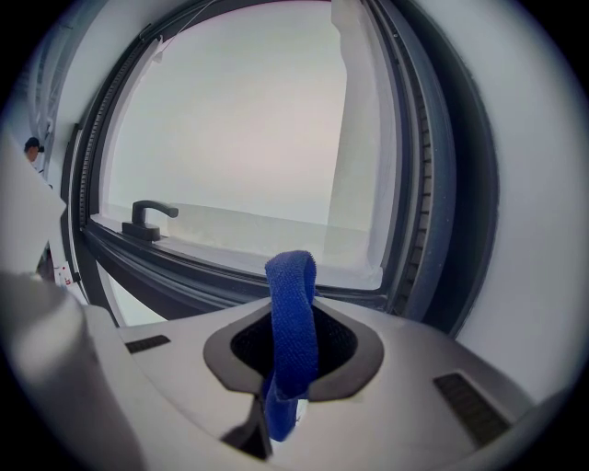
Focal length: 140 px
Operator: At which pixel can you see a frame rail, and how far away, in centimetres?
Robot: (229, 273), 13.3 cm
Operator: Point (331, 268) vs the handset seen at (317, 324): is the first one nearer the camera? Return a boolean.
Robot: I can't spot any handset.
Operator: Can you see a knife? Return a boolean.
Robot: false
